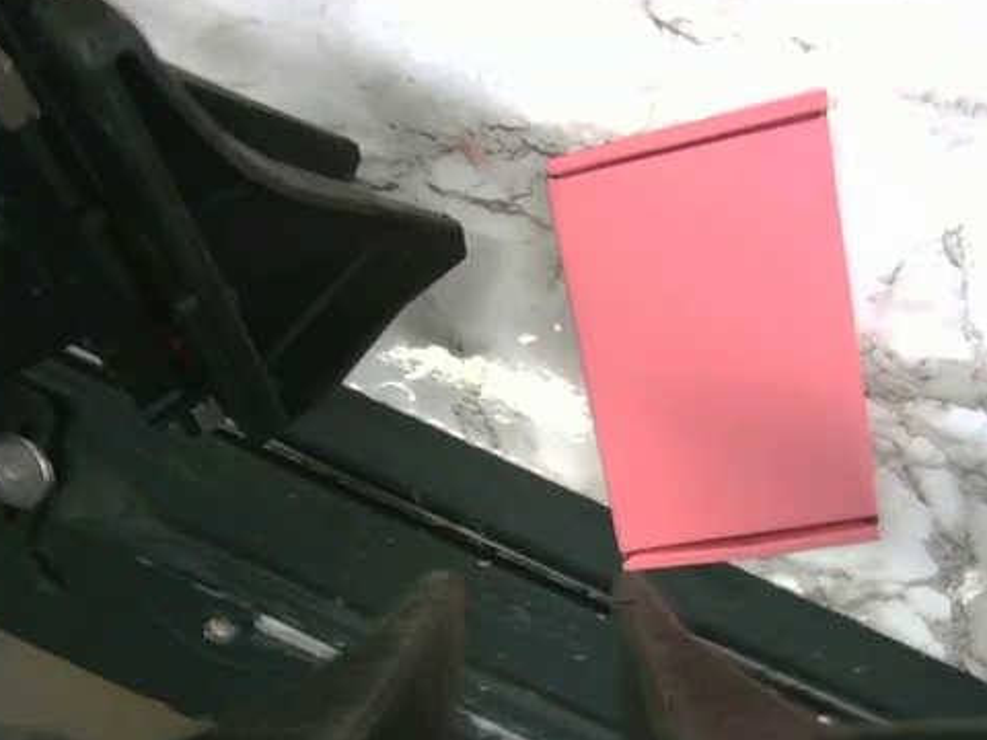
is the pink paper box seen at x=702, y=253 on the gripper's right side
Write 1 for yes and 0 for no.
1
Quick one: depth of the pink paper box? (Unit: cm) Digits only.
23
